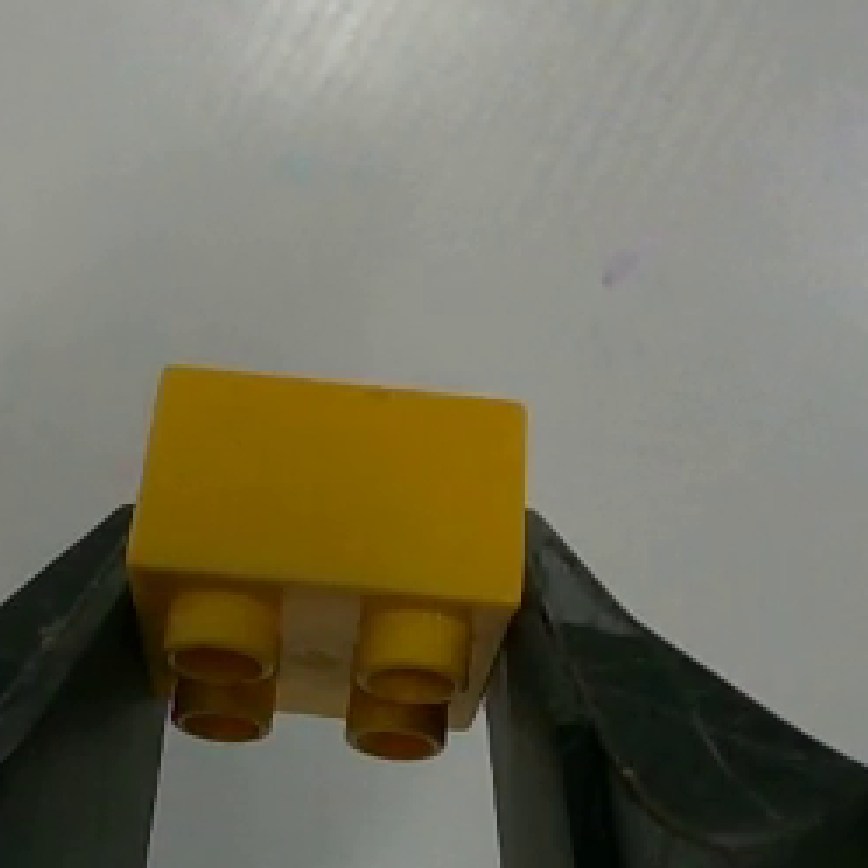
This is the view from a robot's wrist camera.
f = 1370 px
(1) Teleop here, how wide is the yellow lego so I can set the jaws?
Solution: 3.2 centimetres
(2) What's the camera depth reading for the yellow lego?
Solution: 10.9 centimetres
